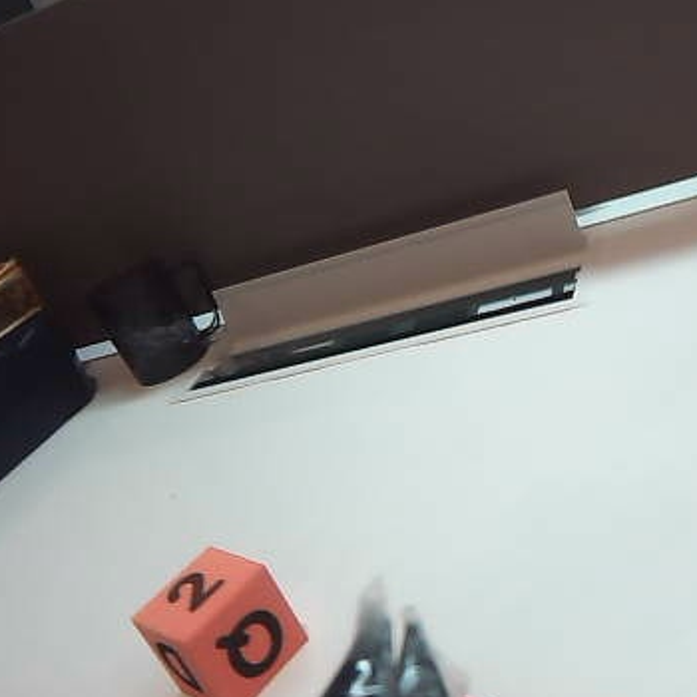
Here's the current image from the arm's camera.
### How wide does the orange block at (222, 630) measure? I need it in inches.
2.8 inches

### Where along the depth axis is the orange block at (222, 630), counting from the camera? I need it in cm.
42.7 centimeters

